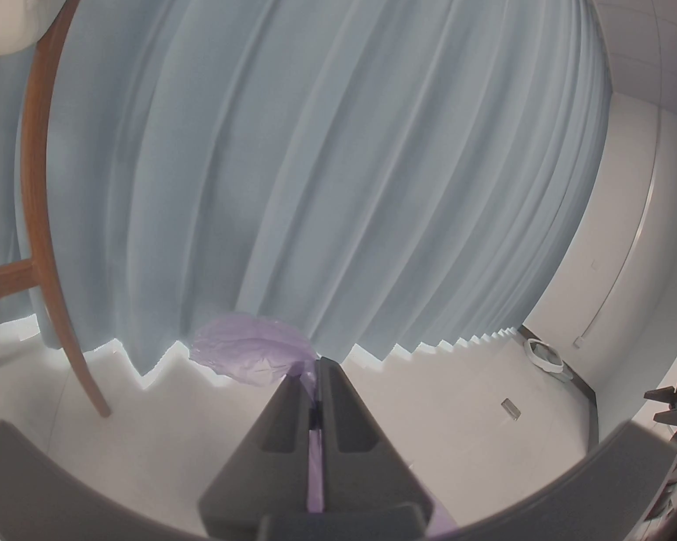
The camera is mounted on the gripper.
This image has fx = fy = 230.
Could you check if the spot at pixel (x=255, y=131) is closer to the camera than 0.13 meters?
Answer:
nope
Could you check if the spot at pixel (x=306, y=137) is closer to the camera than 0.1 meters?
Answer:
nope
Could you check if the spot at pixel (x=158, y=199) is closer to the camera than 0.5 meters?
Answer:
yep
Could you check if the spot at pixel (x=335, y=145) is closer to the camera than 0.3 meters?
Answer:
nope
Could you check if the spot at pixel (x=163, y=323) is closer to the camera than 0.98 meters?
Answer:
yep
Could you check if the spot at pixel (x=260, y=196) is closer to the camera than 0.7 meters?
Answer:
yep
